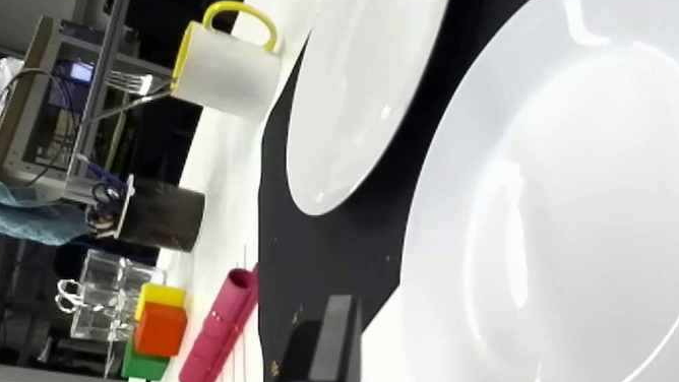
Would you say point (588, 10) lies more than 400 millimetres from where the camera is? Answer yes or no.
no
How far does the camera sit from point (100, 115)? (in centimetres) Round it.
It's roughly 194 centimetres from the lens.
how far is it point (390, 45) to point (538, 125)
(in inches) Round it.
Around 7 inches.
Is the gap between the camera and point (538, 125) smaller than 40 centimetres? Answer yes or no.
yes
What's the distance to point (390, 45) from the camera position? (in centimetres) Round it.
Somewhere near 44 centimetres.
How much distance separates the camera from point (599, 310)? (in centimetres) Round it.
Depth: 23 centimetres.
